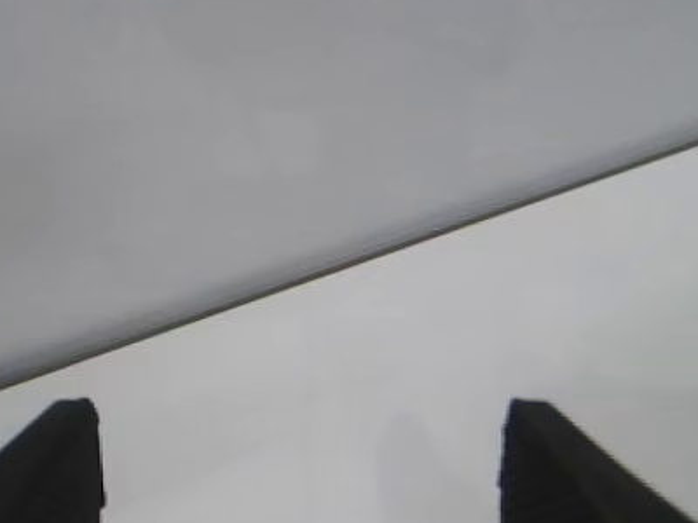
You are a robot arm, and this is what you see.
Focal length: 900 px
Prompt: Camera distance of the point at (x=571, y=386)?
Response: 0.387m

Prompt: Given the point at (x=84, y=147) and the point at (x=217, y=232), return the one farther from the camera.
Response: The point at (x=217, y=232)

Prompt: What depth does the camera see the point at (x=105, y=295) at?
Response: 0.390m

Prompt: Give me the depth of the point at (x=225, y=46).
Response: 0.305m

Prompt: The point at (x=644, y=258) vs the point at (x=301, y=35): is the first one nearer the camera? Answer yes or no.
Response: No

